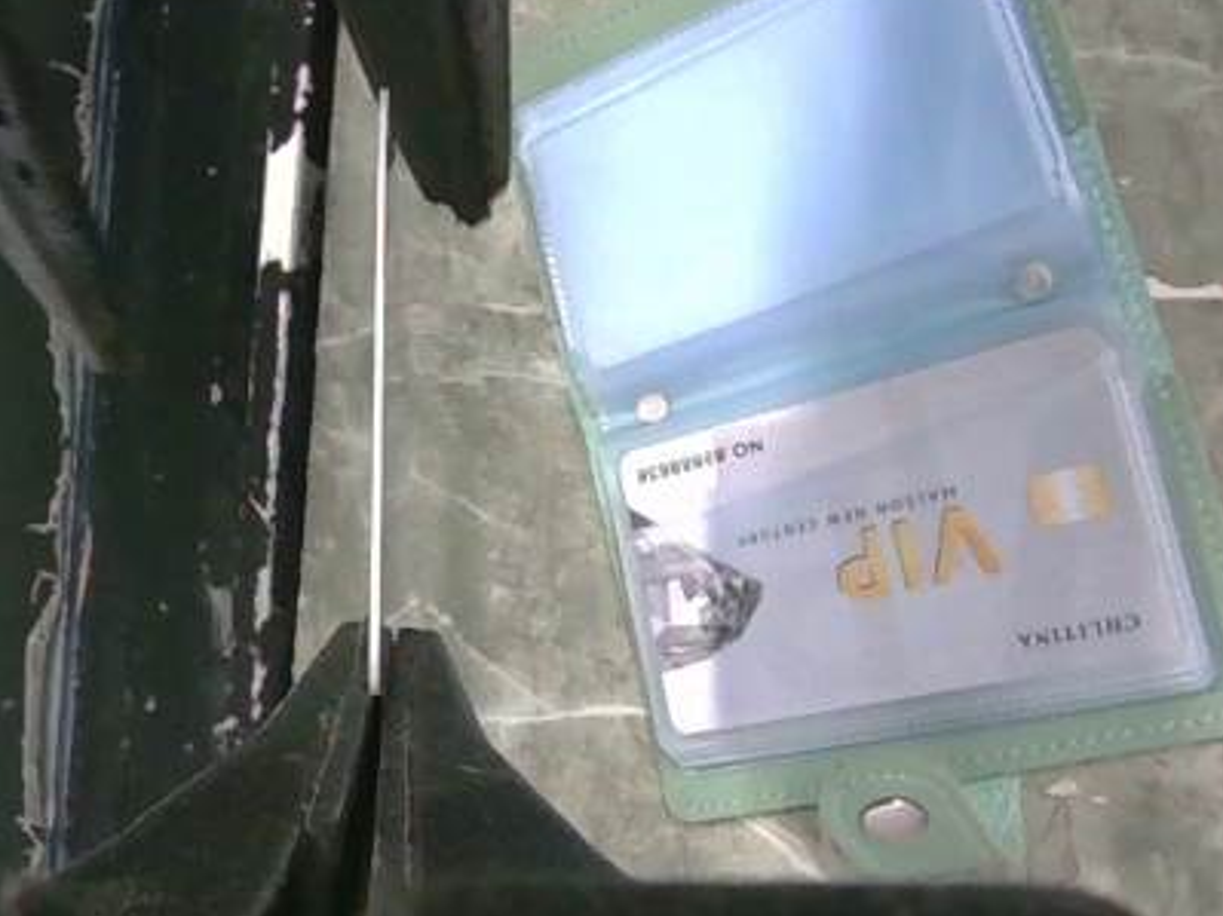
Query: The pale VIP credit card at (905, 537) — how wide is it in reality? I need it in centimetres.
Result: 6.0 cm
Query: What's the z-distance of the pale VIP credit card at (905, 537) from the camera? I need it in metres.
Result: 0.234 m
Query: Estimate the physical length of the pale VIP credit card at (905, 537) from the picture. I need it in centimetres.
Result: 9.2 cm
